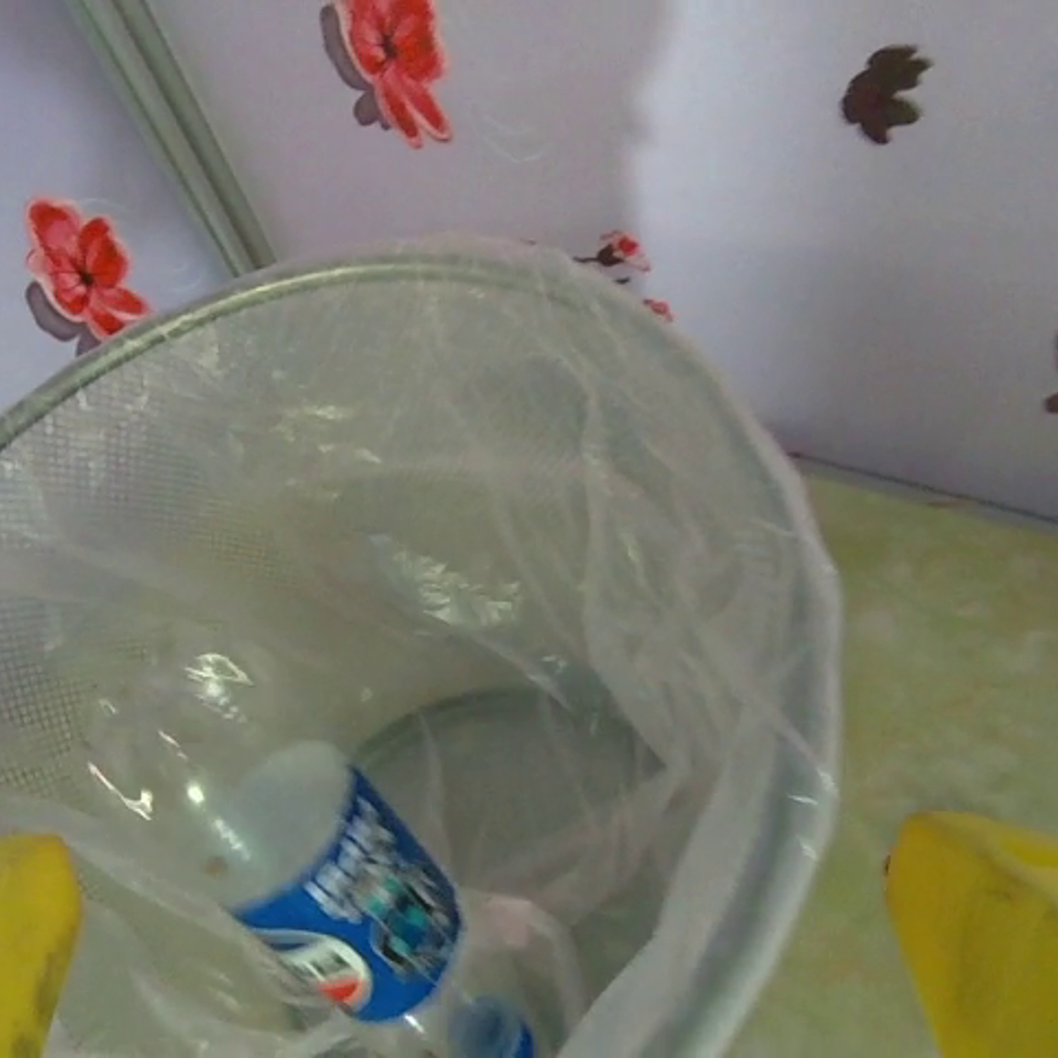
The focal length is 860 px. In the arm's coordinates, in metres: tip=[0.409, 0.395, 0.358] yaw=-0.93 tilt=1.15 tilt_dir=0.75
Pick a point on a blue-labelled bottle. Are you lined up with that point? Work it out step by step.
Blue-labelled bottle: at (353, 900)
Going straight down, the gripper lands at: (593, 1013)
Error right in the image ≈ -0.085 m
Error up in the image ≈ 0.055 m
Image right, in the arm's axes = (cos(yaw), sin(yaw)) = (cos(-0.93), sin(-0.93)) = (0.598, -0.802)
Image up, in the arm's axes = (-sin(yaw), cos(yaw)) = (0.802, 0.598)
Move = error right * image right + error up * image up = -0.085 * (0.598, -0.802) + 0.055 * (0.802, 0.598) = (-0.007, 0.101) m
Target = tip + move = (0.409, 0.395) + (-0.007, 0.101) = (0.402, 0.496) m
Length of the move = sqrt((-0.007)^2 + 0.101^2) = 0.101 m
Lined up (within 0.02 m)? 0.101 >= 0.02, so no
